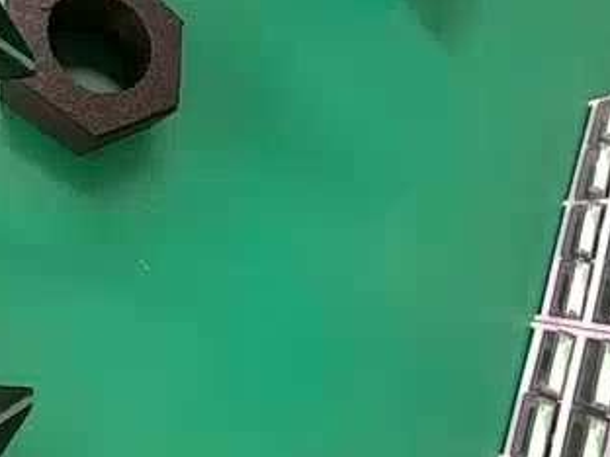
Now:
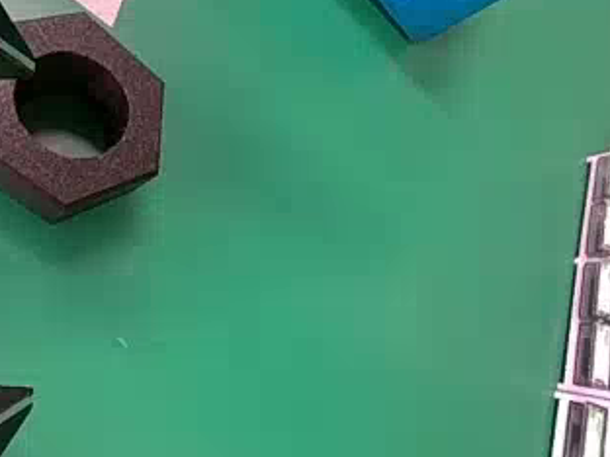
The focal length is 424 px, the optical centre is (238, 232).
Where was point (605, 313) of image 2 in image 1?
[585, 252]
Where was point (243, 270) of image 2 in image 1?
[252, 203]
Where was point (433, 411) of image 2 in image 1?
[419, 335]
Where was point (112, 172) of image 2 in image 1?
[136, 107]
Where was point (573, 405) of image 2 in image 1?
[547, 333]
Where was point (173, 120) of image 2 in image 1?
[187, 57]
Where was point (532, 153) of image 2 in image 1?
[534, 96]
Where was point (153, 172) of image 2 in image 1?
[172, 108]
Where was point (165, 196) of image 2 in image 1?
[180, 132]
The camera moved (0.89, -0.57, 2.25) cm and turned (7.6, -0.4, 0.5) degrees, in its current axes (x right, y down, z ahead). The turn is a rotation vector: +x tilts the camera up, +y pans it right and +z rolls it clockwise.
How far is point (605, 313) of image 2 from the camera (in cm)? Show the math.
In image 1: (585, 252)
Lens distortion: small
Corrected for the turn = (585, 252) rotated by (-7.6, 0.4, -0.5) degrees = (596, 306)
Disparity in x = 596 − 605 = -9 px, too small to triangulate
Estimated depth ≈ 47.2 cm
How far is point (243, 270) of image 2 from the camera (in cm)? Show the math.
In image 1: (252, 203)
Lens distortion: small
Corrected for the turn = (252, 203) rotated by (-7.6, 0.4, -0.5) degrees = (255, 259)
Disparity in x = 255 − 243 = 12 px
Pixels from centre = 255 − 238 = 17 px
Depth = (focal length × move right − pixels from centre × move ahead) ÷ disparity = (424 × 0.89 − 17 × 2.25) ÷ 12 = (377.36 − 38.25) ÷ 12 = 339.11 ÷ 12 = 28.3 cm
